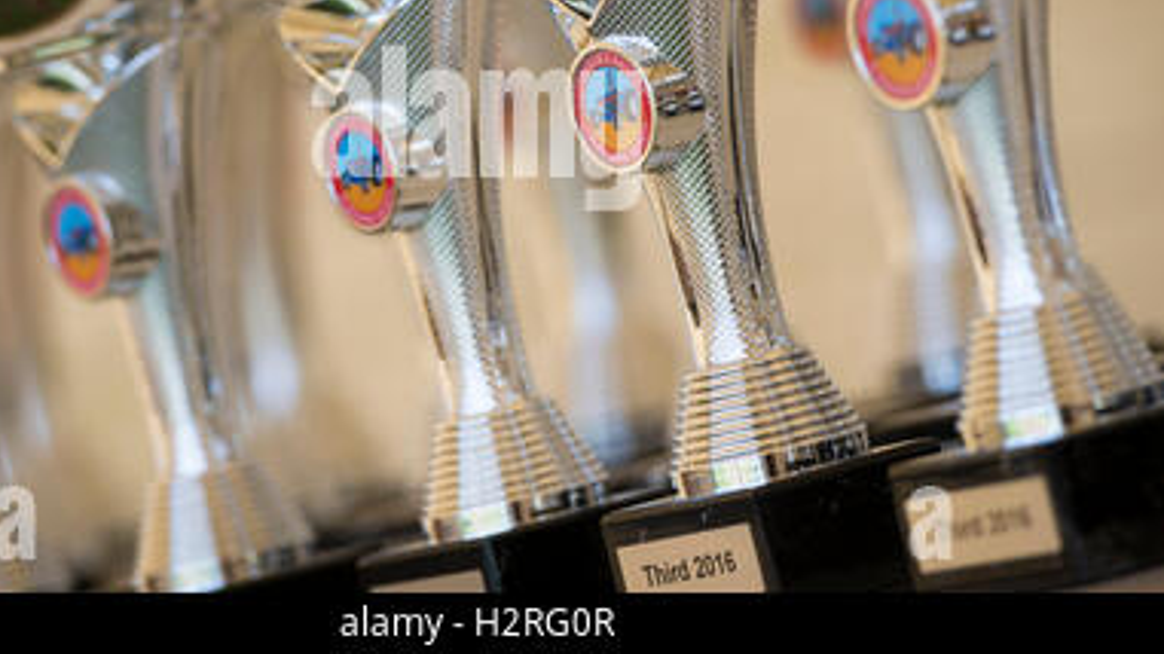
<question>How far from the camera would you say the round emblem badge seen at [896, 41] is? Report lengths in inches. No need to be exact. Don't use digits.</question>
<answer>Twenty-seven inches.</answer>
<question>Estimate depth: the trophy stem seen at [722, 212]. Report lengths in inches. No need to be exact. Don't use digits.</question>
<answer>Twenty-seven inches.</answer>
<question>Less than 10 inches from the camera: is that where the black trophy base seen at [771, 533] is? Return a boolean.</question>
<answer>False</answer>
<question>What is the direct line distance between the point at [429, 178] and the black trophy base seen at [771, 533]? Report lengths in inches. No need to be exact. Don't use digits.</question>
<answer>Five inches.</answer>
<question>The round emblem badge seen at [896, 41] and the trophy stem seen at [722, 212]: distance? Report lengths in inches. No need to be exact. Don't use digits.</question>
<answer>Two inches.</answer>
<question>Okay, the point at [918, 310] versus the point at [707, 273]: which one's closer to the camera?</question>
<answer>The point at [707, 273].</answer>
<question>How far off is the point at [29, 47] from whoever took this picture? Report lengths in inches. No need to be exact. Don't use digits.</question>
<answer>Thirty-two inches.</answer>
